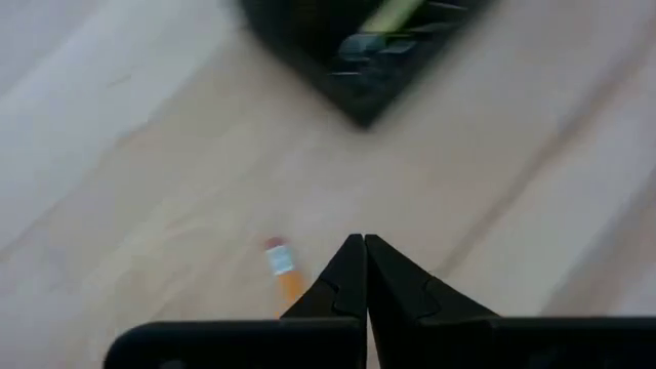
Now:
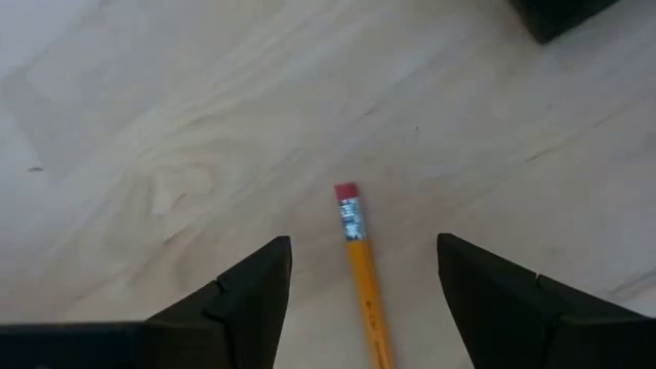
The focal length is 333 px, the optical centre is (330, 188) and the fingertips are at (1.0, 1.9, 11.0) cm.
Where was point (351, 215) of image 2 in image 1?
[282, 257]
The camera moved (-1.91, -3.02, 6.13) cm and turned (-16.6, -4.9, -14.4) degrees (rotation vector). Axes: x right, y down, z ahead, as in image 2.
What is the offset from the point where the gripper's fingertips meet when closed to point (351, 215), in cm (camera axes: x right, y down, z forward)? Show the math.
Match in image 1: (282, 257)
Lens distortion: small
Corrected for the turn = (282, 257) rotated by (16.6, 4.9, 14.4) degrees = (308, 150)
Disparity in y = 150 - 215 = -65 px
Pixels from centre = 150 - 188 = -38 px
Depth = (focal length * move down - pixels from centre * move ahead) / disparity = (333 * (-3.02) - (-38) * 6.13) / (-65) = (-1005.66 - (-232.94)) / (-65) = -772.72 / (-65) = 11.9 cm
Right of the camera = (x - centre x) * depth / focal length = (351 - 330) * 11.9 / 333 = 0.8 cm
Down from the camera = (y - centre y) * depth / focal length = (215 - 188) * 11.9 / 333 = 1.0 cm
From the fingertips = (right, down, depth) - fingertips = (0.8, 1.0, 11.9) - (1.0, 1.9, 11.0) = (-0.2, -0.9, 0.9) cm
Between the fingers? maybe
